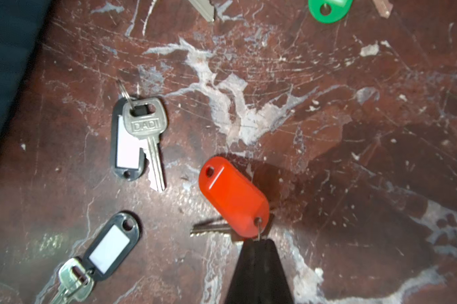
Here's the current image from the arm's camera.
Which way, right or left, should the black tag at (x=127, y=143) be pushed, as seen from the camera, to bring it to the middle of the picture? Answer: right
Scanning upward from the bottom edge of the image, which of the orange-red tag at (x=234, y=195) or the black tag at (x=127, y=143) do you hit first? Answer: the orange-red tag
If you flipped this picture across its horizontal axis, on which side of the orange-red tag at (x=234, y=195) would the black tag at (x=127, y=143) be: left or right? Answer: left
